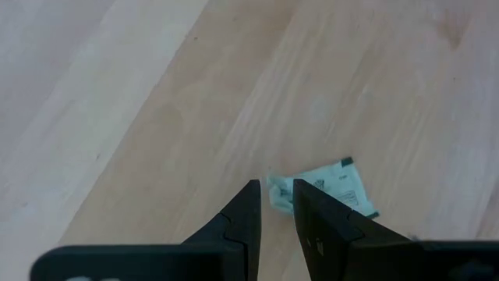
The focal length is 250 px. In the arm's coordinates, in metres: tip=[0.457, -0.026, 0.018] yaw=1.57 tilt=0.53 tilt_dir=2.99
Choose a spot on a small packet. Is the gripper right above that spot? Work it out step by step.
Small packet: at (327, 183)
Spot straight below the gripper: (270, 187)
Gap right in the image: about 0.028 m
Gap up in the image: about 0.002 m
Image right, in the arm's axes = (cos(yaw), sin(yaw)) = (cos(1.57), sin(1.57)) = (0.001, 1.000)
Image up, in the arm's axes = (-sin(yaw), cos(yaw)) = (-1.000, 0.001)
Move = gap right * image right + gap up * image up = 0.028 * (0.001, 1.000) + 0.002 * (-1.000, 0.001) = (-0.002, 0.028) m
New position = tip + move = (0.457, -0.026) + (-0.002, 0.028) = (0.455, 0.002) m
Distance to move = sqrt((-0.002)^2 + 0.028^2) = 0.028 m
Lined up (within 0.02 m)? 0.028 >= 0.02, so no
